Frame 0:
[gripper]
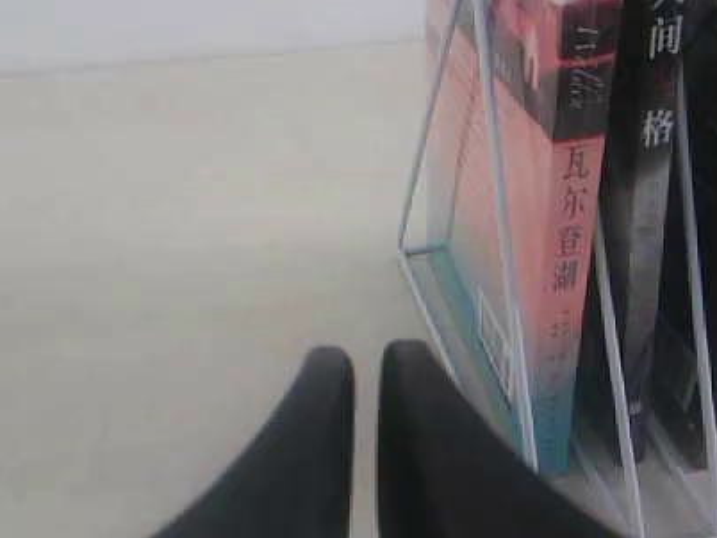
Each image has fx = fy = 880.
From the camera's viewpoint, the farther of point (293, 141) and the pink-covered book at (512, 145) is point (293, 141).
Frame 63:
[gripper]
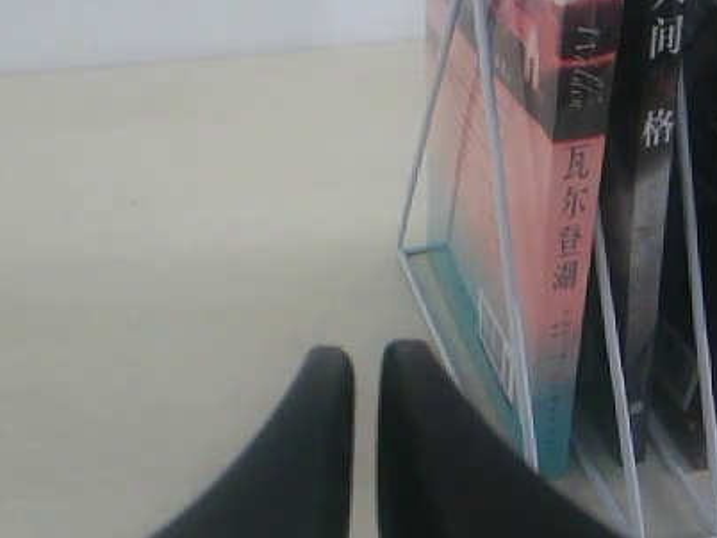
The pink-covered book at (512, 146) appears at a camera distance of 303 mm.
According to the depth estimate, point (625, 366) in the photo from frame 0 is 321 mm from the camera.
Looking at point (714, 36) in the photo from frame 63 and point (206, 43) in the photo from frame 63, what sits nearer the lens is point (714, 36) in the photo from frame 63.
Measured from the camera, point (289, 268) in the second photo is 457 mm away.
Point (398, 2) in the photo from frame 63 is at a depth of 660 mm.
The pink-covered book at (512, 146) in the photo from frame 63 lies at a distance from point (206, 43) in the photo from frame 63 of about 415 mm.
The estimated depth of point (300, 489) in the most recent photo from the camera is 80 mm.
